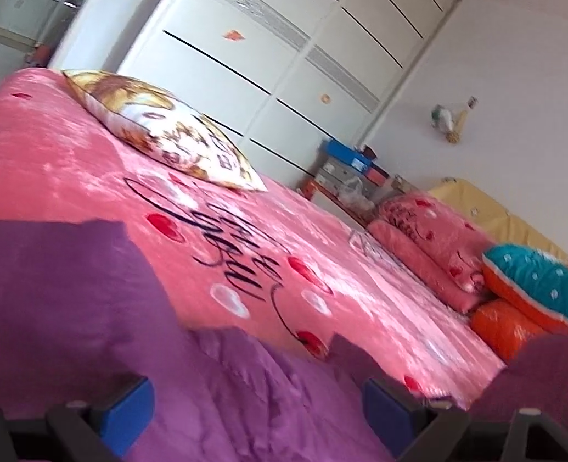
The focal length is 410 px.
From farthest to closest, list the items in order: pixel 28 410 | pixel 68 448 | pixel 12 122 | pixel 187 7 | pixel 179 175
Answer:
pixel 187 7 → pixel 179 175 → pixel 12 122 → pixel 28 410 → pixel 68 448

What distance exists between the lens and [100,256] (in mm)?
175

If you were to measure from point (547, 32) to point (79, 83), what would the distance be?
2.450 meters

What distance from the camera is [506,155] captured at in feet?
6.223

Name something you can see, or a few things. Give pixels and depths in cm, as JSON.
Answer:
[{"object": "patterned cushion", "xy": [165, 128], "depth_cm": 59.9}, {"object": "pink bed", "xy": [55, 166], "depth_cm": 37.5}, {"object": "large purple padded jacket", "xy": [55, 320], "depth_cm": 14.4}]

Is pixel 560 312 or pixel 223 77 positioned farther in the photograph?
pixel 223 77

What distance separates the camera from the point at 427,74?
94.33 inches

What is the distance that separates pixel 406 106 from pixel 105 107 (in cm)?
219.6

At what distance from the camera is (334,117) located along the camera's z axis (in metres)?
2.434

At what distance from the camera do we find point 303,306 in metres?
0.478

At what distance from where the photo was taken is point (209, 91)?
1.988 meters

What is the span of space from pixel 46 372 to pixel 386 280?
984 millimetres

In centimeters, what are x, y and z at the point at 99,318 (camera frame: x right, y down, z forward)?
(-7.7, 3.5, 15.5)

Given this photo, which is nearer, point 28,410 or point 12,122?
point 28,410

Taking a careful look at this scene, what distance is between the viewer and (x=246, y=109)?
2139 mm

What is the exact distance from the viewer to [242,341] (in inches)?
9.82

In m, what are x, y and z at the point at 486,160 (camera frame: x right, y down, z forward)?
(1.072, -0.401, 1.970)

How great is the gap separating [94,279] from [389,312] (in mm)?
632
